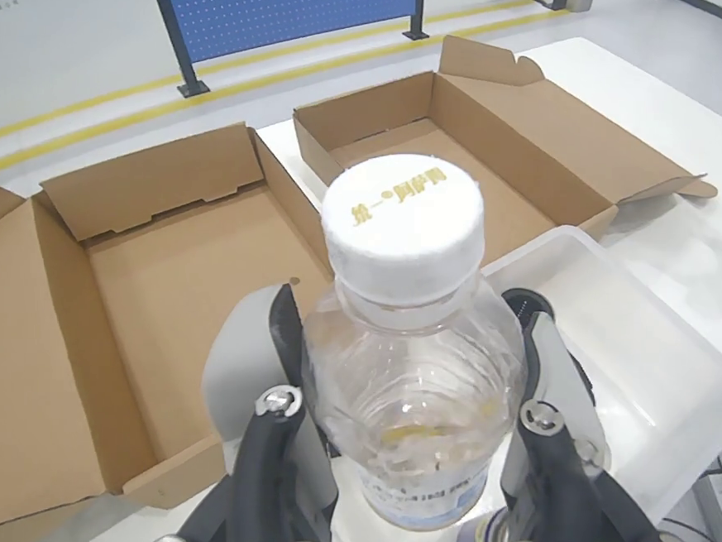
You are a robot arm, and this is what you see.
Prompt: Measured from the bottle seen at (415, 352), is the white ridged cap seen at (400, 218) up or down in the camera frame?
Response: up

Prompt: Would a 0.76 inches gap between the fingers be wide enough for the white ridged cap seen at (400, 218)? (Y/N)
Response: N

